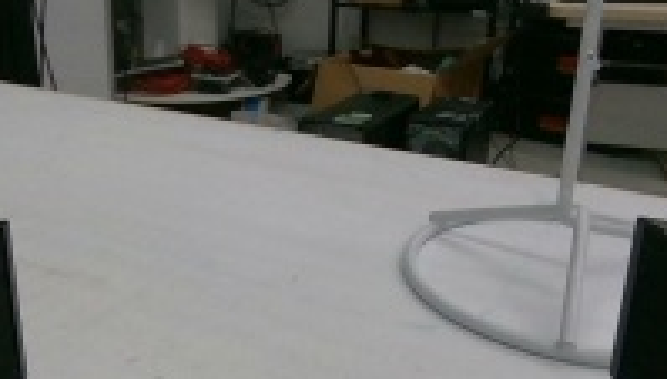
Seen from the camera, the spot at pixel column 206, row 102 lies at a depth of 10 feet.
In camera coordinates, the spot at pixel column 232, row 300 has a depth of 1 foot.
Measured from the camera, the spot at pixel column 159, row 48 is 11 feet away.
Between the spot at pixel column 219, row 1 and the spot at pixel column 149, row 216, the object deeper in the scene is the spot at pixel column 219, row 1.
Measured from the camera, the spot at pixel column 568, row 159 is 1 foot away.
